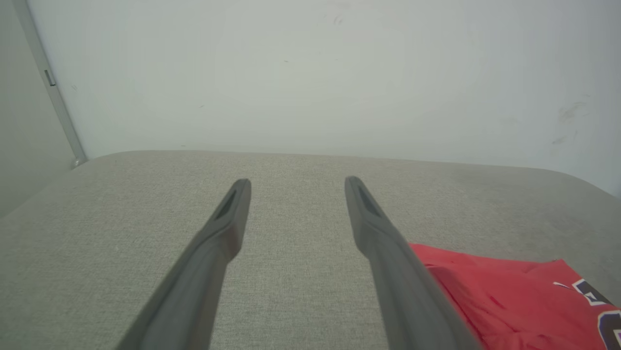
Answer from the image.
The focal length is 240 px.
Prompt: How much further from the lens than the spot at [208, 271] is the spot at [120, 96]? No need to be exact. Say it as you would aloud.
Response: Fifty-two centimetres.

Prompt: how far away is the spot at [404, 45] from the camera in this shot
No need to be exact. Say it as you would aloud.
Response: Fifty-six centimetres.

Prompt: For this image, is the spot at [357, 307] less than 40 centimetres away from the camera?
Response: Yes.

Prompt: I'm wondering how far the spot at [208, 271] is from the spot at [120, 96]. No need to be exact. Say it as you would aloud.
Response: Seventy-two centimetres.

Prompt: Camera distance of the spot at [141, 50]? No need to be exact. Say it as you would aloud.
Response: Fifty-four centimetres.

